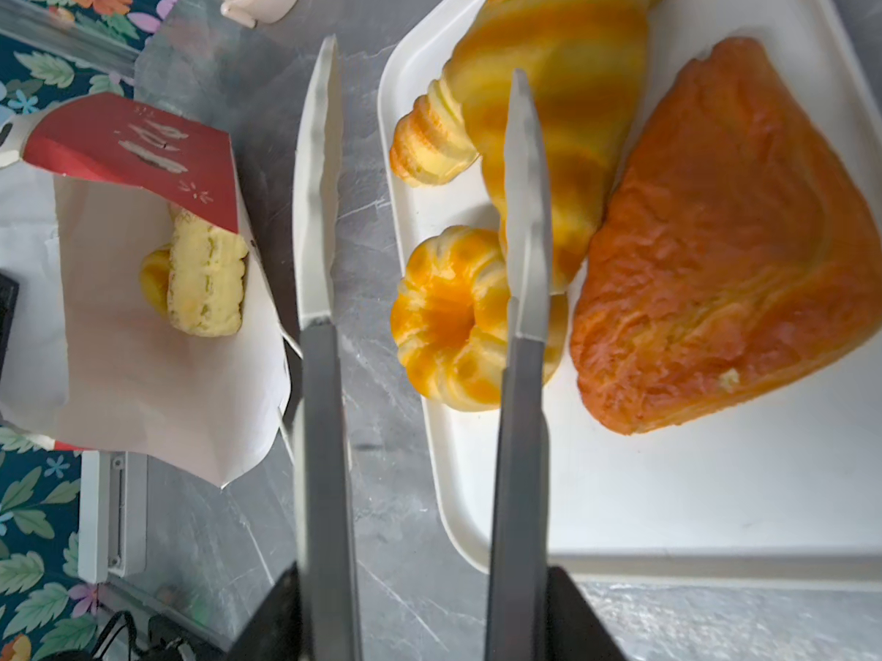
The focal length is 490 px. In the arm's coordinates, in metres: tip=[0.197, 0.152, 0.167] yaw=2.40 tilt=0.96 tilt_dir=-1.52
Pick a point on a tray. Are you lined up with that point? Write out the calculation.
Tray: at (752, 510)
Spot straight below the gripper: (415, 592)
Error right in the picture ≈ 0.022 m
Error up in the picture ≈ -0.007 m, after correcting for the viewing angle (in raw pixels, the point is above the landing spot)
Picture right, in the arm's axes = (cos(yaw), sin(yaw)) = (cos(2.40), sin(2.40)) = (-0.737, 0.675)
Picture up, in the arm's axes = (-sin(yaw), cos(yaw)) = (-0.675, -0.737)
Move = error right * picture right + error up * picture up = 0.022 * (-0.737, 0.675) + (-0.007) * (-0.675, -0.737) = (-0.011, 0.020) m
Goal = tip + move = (0.197, 0.152) + (-0.011, 0.020) = (0.186, 0.172) m
Distance to move = sqrt((-0.011)^2 + 0.020^2) = 0.023 m
Lined up (within 0.02 m)? 0.023 >= 0.02, so no
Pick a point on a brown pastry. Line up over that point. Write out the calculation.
Brown pastry: at (726, 243)
Spot straight below the gripper: (415, 592)
Error right in the picture ≈ 0.032 m
Error up in the picture ≈ 0.079 m
Picture right, in the arm's axes = (cos(yaw), sin(yaw)) = (cos(2.40), sin(2.40)) = (-0.737, 0.675)
Picture up, in the arm's axes = (-sin(yaw), cos(yaw)) = (-0.675, -0.737)
Move = error right * picture right + error up * picture up = 0.032 * (-0.737, 0.675) + 0.079 * (-0.675, -0.737) = (-0.077, -0.037) m
Goal = tip + move = (0.197, 0.152) + (-0.077, -0.037) = (0.120, 0.115) m
Distance to move = sqrt((-0.077)^2 + (-0.037)^2) = 0.085 m
Lined up already (within 0.02 m)? 0.085 >= 0.02, so no
